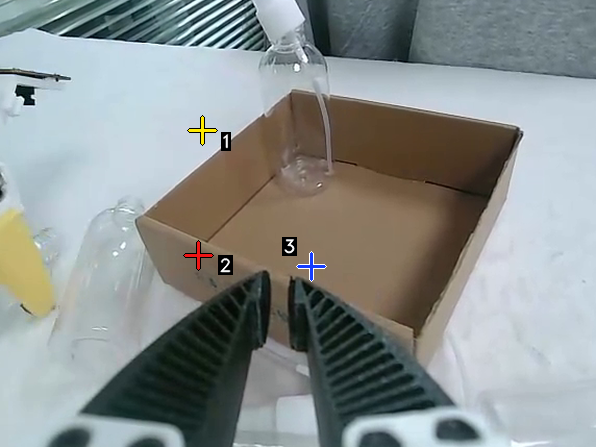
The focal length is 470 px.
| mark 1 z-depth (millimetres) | 410 |
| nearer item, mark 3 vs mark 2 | mark 2 |
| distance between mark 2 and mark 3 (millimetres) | 77 |
